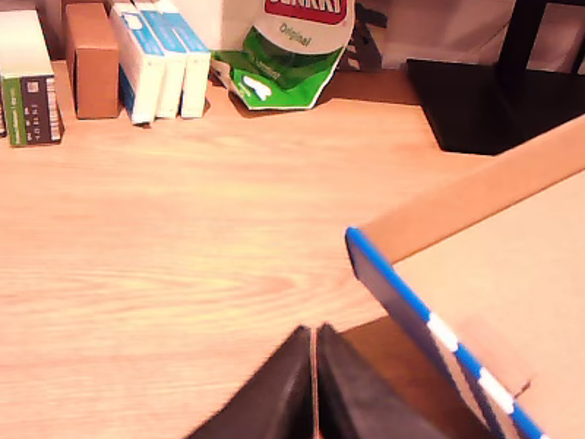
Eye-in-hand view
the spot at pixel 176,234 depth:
38 cm
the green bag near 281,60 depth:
55 cm
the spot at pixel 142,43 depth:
48 cm
